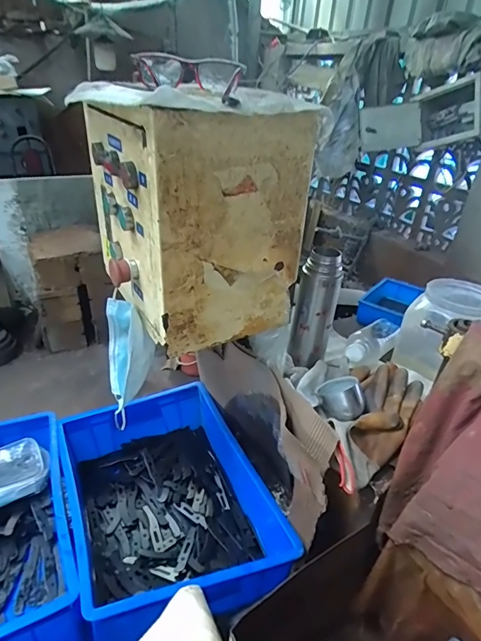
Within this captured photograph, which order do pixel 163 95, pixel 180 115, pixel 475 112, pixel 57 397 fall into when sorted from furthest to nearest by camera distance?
1. pixel 475 112
2. pixel 57 397
3. pixel 180 115
4. pixel 163 95

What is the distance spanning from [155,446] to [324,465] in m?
0.445

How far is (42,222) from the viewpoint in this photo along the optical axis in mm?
2246

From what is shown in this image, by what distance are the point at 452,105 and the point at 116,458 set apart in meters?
2.562

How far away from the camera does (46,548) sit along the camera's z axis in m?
0.693

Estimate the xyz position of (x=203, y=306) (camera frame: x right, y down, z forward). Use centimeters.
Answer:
(-4.7, -1.7, 51.7)

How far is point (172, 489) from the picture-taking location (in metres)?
0.787

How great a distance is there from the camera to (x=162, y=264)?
0.460 m

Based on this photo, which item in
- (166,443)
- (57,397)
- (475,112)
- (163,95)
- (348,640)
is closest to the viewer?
(163,95)

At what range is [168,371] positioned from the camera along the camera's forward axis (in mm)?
2118

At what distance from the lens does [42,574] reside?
2.161 ft

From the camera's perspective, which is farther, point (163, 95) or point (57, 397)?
point (57, 397)

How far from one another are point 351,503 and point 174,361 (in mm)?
1567

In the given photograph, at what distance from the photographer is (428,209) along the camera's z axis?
2.636 m

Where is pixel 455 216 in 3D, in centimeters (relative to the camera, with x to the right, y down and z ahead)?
(132.6, -64.5, 254.0)

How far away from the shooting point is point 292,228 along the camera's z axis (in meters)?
0.526

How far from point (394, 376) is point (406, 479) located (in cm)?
15.2

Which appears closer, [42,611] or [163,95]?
[163,95]

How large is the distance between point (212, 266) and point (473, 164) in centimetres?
243.9

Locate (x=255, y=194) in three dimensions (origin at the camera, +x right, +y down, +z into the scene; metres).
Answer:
(0.017, -0.146, 0.478)

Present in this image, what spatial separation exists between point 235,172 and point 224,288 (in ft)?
0.464

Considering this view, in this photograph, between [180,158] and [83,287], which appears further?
[83,287]

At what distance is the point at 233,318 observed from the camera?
551 mm
